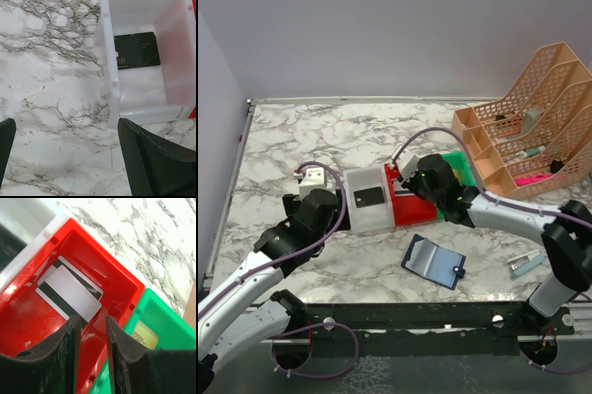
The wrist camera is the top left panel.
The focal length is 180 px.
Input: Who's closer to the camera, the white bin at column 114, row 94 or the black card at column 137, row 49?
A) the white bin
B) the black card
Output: A)
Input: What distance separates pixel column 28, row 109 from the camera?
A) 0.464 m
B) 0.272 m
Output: B)
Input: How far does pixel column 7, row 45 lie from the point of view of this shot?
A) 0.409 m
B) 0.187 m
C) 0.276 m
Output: C)
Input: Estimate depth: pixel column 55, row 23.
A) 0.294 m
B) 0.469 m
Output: A)
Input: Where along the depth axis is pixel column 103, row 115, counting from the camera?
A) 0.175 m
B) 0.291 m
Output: B)
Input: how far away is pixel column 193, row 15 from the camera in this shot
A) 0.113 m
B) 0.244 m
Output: B)
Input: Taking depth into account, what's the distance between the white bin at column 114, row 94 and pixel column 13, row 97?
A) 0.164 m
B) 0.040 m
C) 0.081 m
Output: A)
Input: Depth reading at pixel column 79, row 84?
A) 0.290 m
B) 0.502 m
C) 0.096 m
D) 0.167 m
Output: A)
